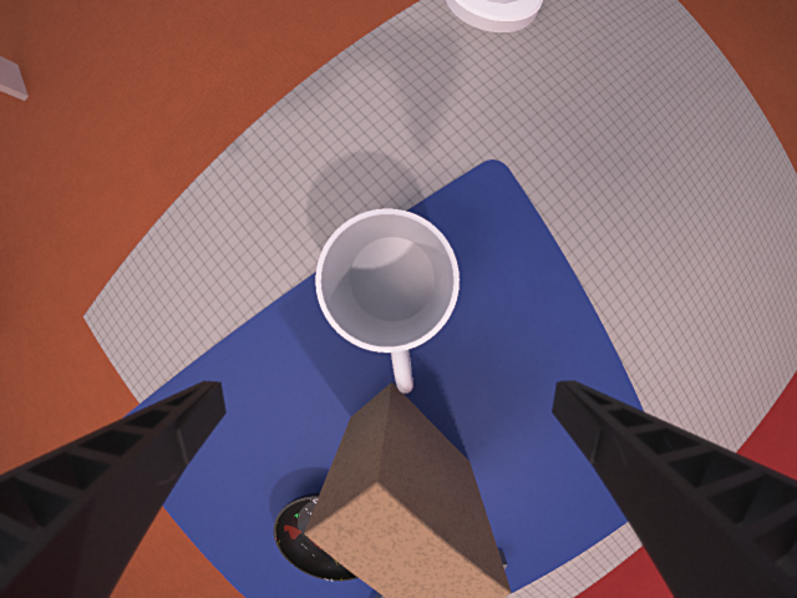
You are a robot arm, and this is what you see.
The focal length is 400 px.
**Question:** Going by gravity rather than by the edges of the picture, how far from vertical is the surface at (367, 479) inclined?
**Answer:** 0°.

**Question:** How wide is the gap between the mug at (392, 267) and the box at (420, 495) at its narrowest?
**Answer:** 10 millimeters.

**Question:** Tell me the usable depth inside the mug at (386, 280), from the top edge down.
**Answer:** 75 millimeters.

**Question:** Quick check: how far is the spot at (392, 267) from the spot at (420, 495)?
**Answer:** 171 millimeters.

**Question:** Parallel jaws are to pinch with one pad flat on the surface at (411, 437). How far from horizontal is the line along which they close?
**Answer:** 0°.

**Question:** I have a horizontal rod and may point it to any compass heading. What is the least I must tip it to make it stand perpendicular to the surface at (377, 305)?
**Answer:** 90°.

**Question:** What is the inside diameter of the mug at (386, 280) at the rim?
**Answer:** 75 millimeters.

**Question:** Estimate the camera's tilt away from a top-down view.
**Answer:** 4°.

